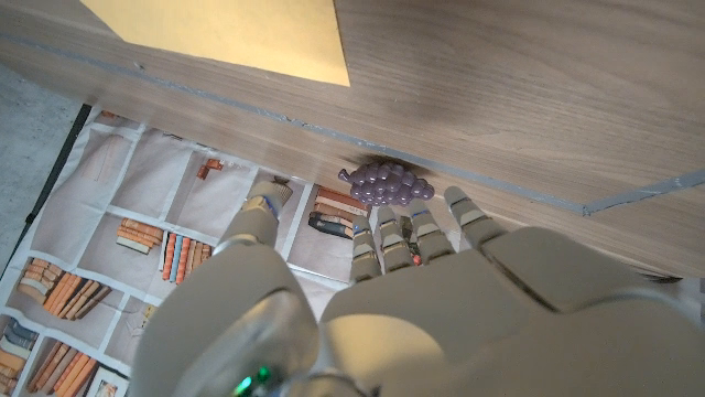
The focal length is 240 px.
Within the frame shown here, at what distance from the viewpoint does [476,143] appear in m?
0.24

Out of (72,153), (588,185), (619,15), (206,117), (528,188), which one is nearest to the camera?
(619,15)

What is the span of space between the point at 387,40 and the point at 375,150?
161 mm

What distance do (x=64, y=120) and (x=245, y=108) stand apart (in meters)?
0.79

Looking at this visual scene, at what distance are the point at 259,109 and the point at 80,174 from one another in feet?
2.22

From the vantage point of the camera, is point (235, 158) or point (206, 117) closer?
point (206, 117)

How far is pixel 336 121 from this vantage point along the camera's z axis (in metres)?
0.29

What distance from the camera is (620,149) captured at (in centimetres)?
18.1

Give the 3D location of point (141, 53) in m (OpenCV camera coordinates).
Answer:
(-0.271, -0.184, 0.312)

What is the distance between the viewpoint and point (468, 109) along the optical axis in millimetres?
200

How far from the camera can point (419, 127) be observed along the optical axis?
0.24 metres

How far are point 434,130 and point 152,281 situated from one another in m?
0.67

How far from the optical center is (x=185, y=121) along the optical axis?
1.650 ft

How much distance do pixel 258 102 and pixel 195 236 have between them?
400 mm

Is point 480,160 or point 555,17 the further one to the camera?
point 480,160

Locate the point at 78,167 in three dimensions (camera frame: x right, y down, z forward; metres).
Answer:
(-0.744, -0.107, 0.661)

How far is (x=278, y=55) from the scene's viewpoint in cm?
22.4

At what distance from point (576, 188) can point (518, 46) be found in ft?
0.57

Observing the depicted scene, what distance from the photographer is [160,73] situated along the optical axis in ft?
1.13

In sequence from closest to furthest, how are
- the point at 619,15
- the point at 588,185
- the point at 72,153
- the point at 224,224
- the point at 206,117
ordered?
the point at 619,15, the point at 588,185, the point at 206,117, the point at 224,224, the point at 72,153

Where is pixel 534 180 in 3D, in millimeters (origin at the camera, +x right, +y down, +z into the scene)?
(191, -29, 256)

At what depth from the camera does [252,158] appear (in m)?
0.57

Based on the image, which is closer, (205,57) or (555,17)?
(555,17)
